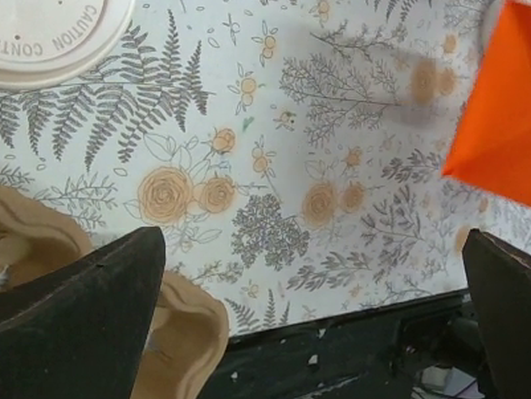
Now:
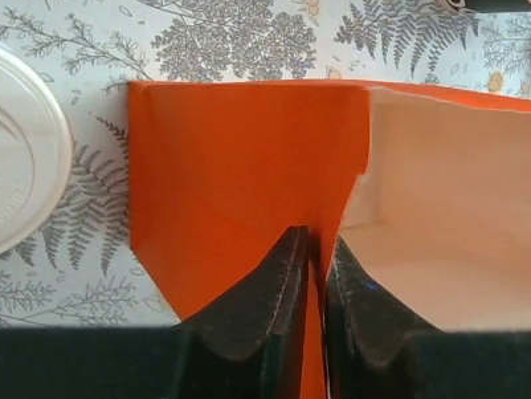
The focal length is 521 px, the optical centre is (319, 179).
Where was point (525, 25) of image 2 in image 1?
out of view
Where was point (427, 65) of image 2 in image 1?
[399, 15]
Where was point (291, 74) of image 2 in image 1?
out of view
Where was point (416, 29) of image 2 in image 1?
out of view
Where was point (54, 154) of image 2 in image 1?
out of view
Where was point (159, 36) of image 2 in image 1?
out of view
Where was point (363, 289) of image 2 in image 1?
on the gripper
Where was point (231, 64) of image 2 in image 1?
out of view
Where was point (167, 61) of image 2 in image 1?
out of view
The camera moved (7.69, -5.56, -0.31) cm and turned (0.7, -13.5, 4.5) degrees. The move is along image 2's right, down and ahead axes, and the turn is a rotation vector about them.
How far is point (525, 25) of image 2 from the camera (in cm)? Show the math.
In image 1: out of view, so can't triangulate
Depth by eye ~ 50.7 cm
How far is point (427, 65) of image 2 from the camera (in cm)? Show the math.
In image 1: (399, 15)
Lens distortion: small
Without the rotation = (399, 15) rotated by (-0.7, 13.5, -4.5) degrees = (517, 1)
Parallax in x = 517 - 427 = 90 px
Pixels from centre = 517 - 319 = 198 px
Depth = (focal length * move right - pixels from centre * move ahead) / parallax = (521 * 7.69 - 198 * (-0.31)) / 90 = (4006.49 - (-61.38)) / 90 = 4067.87 / 90 = 45.2 cm
